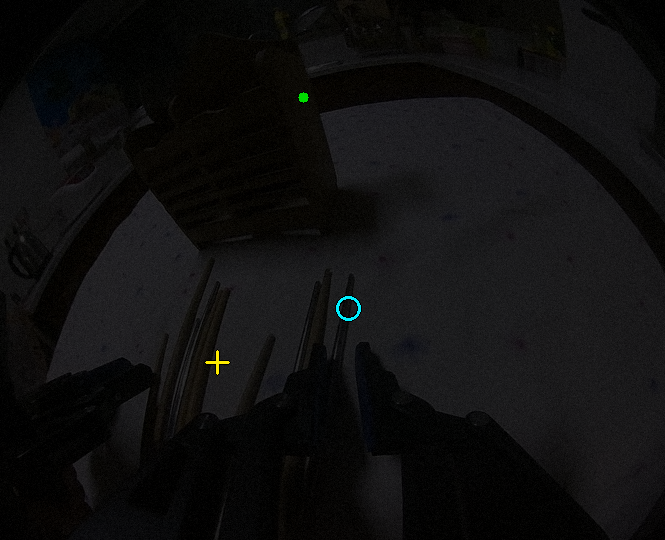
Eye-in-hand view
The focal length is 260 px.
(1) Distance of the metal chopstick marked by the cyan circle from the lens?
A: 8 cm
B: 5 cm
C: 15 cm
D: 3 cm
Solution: C
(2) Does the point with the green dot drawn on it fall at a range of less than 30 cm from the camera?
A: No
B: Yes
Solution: B
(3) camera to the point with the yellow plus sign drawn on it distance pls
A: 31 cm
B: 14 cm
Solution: B
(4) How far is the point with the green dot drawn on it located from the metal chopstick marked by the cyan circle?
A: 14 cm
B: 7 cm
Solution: A
